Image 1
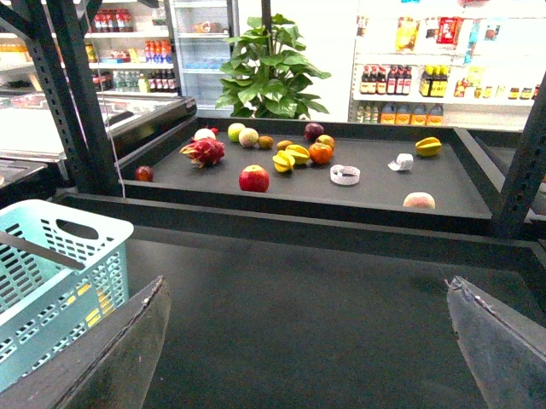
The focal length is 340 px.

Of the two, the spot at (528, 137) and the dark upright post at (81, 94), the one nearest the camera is the spot at (528, 137).
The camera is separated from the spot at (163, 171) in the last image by 121.5 centimeters.
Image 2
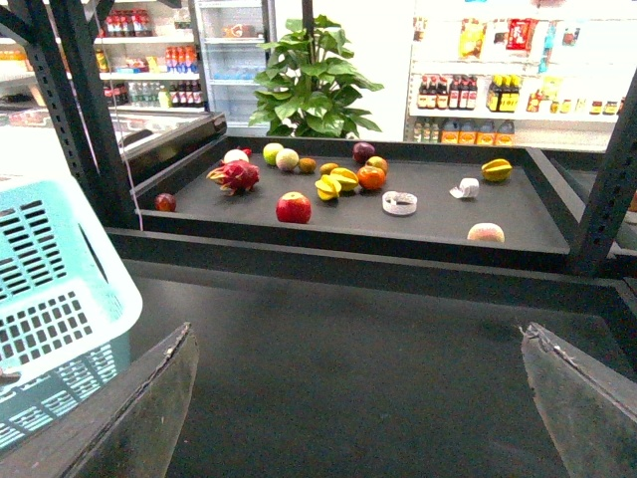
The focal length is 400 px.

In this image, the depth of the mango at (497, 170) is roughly 127.7 centimeters.
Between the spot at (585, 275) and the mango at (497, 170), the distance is 61.5 centimeters.
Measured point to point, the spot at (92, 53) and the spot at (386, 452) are 91.7 centimeters apart.
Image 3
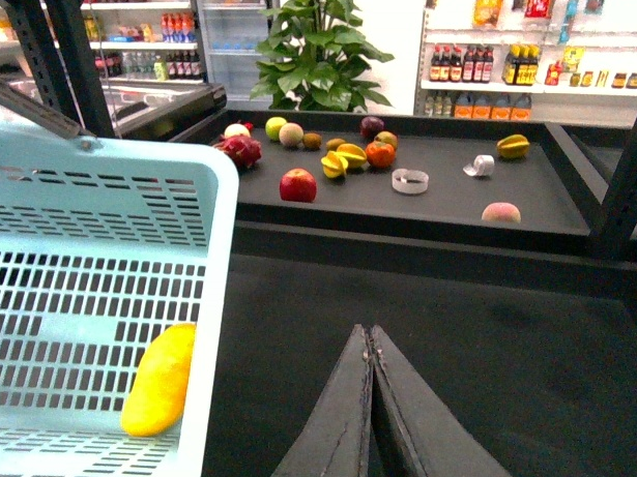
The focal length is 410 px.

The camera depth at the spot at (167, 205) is 42.2 centimeters.
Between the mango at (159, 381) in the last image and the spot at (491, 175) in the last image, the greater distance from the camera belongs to the spot at (491, 175) in the last image.
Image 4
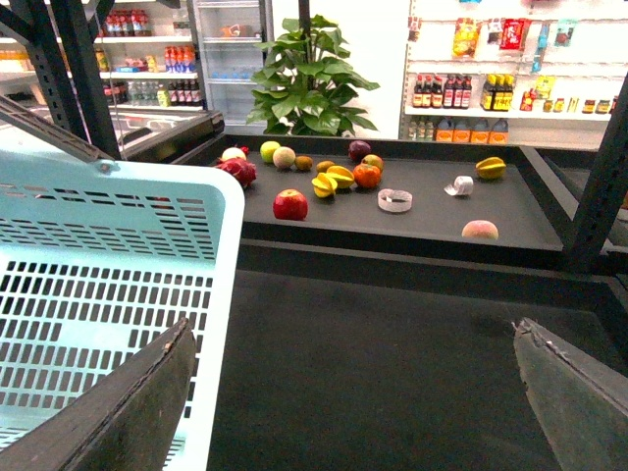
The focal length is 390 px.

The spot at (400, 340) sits 67.6 centimeters from the camera.
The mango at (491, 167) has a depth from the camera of 126.9 centimeters.
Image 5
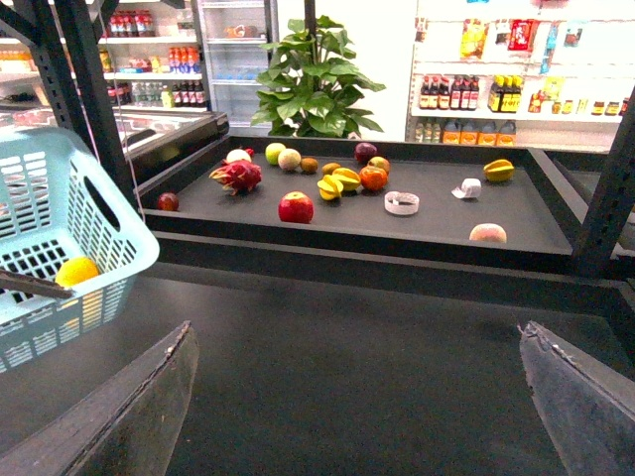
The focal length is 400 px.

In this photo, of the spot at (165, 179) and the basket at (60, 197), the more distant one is the spot at (165, 179).
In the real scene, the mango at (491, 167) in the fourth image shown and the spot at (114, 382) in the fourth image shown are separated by 136.8 centimeters, point to point.
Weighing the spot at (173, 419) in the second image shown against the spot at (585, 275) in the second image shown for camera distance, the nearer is the spot at (173, 419) in the second image shown.
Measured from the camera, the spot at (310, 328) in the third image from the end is 67.8 centimeters away.
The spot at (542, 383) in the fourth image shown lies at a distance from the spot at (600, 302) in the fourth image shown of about 77.7 centimeters.
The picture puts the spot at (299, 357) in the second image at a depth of 66.2 centimeters.
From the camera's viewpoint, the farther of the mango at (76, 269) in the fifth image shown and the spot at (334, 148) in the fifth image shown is the spot at (334, 148) in the fifth image shown.
